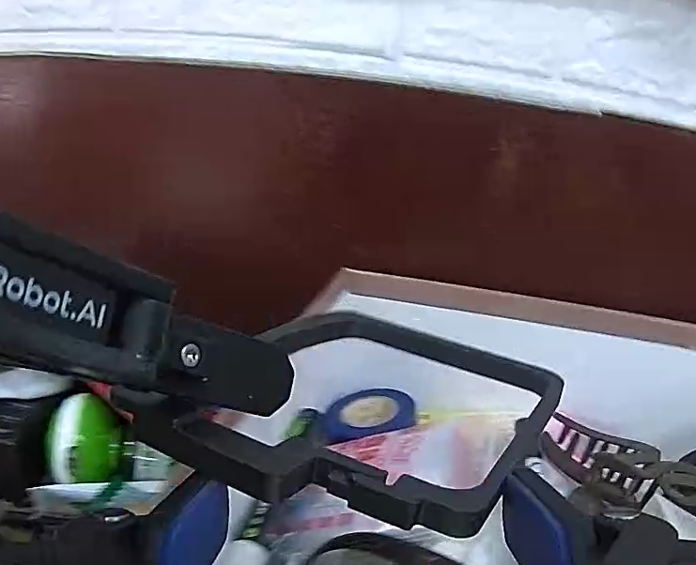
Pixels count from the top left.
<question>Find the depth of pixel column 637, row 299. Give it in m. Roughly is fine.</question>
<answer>~0.41 m</answer>
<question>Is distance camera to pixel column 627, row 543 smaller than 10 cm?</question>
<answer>Yes</answer>
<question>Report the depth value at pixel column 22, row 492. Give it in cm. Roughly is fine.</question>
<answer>~37 cm</answer>
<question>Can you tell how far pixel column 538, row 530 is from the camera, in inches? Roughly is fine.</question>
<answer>~4 in</answer>
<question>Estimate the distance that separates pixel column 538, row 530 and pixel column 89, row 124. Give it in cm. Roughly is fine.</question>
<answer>~45 cm</answer>
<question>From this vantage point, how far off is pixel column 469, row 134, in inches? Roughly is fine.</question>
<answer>~16 in</answer>
